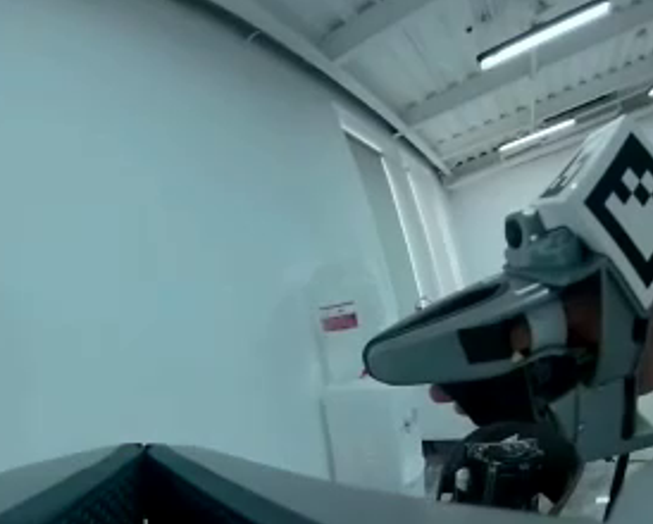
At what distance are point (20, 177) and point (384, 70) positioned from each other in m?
3.237

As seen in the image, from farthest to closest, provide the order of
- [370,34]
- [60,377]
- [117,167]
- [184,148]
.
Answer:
[370,34]
[184,148]
[117,167]
[60,377]

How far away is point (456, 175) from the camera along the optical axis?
603.5 cm

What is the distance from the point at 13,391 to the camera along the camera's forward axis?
502 millimetres

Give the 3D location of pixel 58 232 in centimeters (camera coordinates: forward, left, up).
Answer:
(68.7, 61.9, 8.0)

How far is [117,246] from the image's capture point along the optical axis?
0.833 meters

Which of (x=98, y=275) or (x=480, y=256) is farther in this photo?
(x=480, y=256)

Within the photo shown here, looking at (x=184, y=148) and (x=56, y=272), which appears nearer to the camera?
(x=56, y=272)

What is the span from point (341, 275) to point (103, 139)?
101.5 centimetres

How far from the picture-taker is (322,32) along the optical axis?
2440 millimetres

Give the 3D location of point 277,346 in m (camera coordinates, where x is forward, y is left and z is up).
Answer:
(1.326, 0.166, -0.310)

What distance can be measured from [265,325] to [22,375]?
0.859 meters

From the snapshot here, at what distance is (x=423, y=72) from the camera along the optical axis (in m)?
3.498

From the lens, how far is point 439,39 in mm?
3000

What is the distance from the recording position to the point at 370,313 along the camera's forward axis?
146.3 cm

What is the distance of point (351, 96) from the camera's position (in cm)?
326.5

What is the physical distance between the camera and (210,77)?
1486 millimetres

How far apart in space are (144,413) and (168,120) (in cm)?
99.0

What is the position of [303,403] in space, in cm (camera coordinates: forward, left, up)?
(138.6, 6.1, -54.4)

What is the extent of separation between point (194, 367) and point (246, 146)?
1.009 meters

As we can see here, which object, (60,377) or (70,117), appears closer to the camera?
(60,377)

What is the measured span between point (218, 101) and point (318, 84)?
1.426 m

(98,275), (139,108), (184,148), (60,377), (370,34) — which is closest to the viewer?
(60,377)
